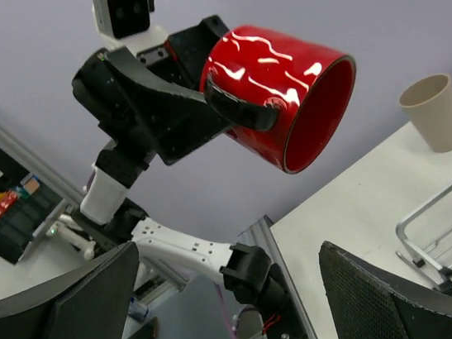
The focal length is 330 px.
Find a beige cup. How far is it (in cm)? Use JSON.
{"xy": [420, 107], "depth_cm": 55.7}
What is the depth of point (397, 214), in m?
0.592
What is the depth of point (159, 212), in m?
0.839
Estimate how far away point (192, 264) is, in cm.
57.7
